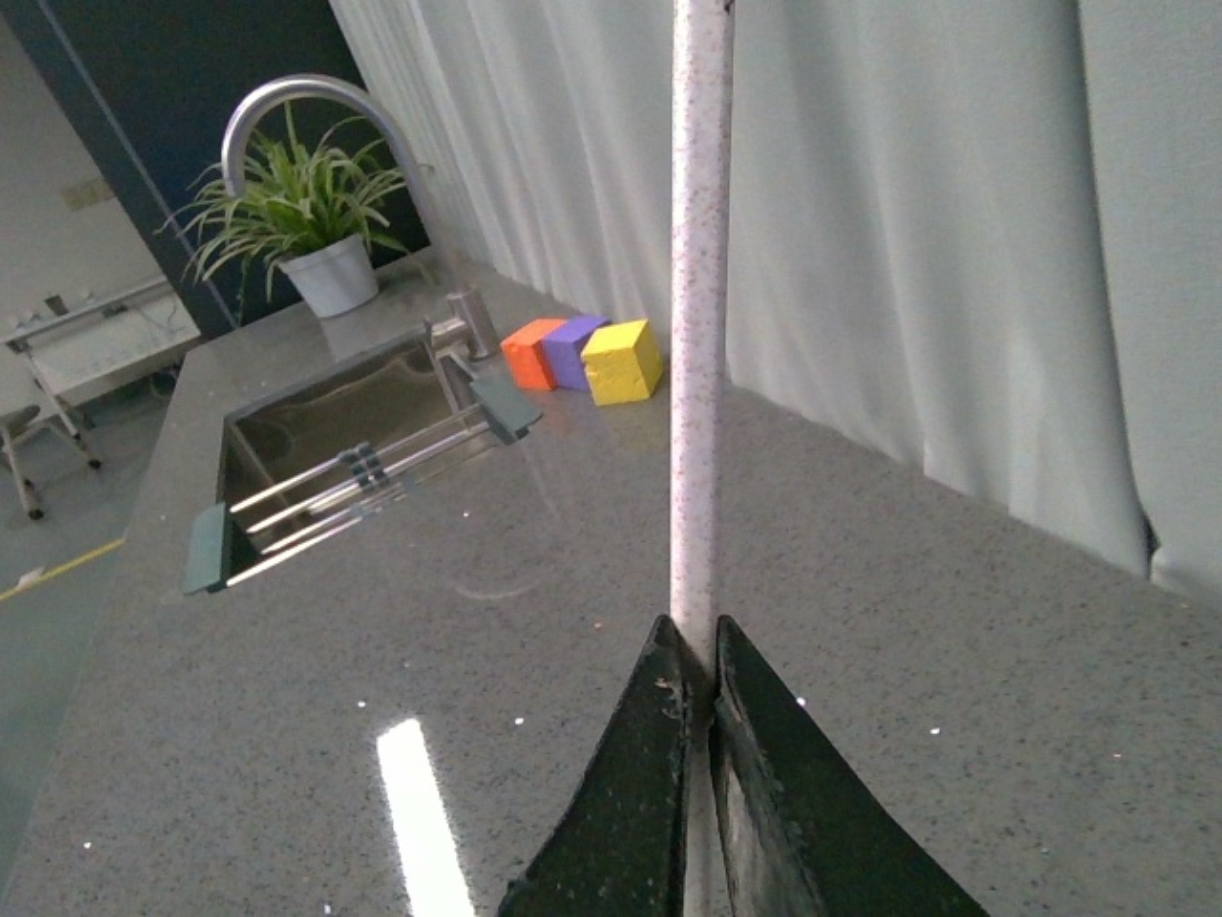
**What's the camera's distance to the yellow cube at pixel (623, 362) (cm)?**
About 73.3 cm

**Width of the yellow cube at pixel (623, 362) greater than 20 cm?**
No

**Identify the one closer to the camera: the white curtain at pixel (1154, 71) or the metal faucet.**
The white curtain

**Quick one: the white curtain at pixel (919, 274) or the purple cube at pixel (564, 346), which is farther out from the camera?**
The purple cube

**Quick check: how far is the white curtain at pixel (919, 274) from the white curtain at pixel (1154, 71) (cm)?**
About 18.6 cm

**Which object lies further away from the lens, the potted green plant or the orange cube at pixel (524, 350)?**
The potted green plant

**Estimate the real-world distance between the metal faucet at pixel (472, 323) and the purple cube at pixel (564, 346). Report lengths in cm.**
About 22.0 cm

